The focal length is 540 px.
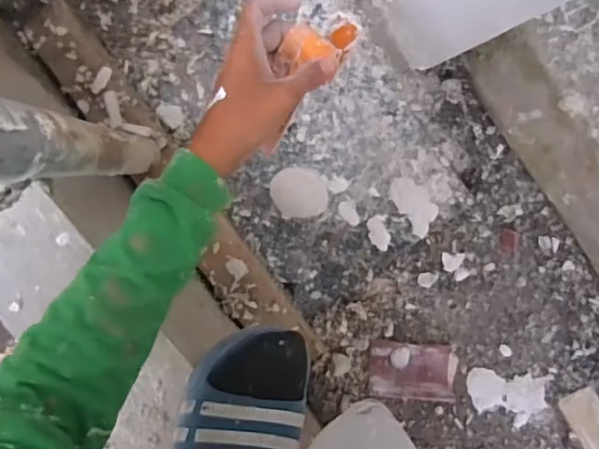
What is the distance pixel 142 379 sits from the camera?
525 millimetres

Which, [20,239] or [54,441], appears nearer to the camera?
[54,441]

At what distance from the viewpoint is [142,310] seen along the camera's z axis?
38.0 centimetres

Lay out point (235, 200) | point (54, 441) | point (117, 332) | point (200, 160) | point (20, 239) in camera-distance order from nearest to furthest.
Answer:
point (54, 441)
point (117, 332)
point (200, 160)
point (20, 239)
point (235, 200)

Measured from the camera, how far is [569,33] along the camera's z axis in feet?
1.757

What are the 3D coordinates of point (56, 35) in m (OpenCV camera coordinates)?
(-0.311, -0.242, 0.698)

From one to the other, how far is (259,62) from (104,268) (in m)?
0.193

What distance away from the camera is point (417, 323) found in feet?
2.600

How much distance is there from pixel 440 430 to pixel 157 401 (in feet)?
1.522

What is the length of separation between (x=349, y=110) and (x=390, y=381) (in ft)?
1.264

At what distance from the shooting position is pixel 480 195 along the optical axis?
747 millimetres

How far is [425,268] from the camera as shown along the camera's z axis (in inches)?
30.16

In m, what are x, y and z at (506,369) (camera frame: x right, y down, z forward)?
(0.307, 0.215, 0.805)

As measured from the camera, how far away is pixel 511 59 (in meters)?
0.582

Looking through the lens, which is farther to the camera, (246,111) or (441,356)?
(441,356)

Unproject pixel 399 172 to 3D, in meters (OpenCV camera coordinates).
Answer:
(0.131, -0.068, 0.709)

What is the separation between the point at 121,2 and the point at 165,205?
1.501ft

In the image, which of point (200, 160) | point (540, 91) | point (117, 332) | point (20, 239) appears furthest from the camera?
point (540, 91)

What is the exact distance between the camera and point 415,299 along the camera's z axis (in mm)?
788

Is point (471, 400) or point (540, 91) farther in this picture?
point (471, 400)

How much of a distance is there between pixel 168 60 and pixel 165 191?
0.383 m

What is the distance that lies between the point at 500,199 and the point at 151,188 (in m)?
0.523

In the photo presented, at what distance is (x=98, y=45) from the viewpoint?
0.709m
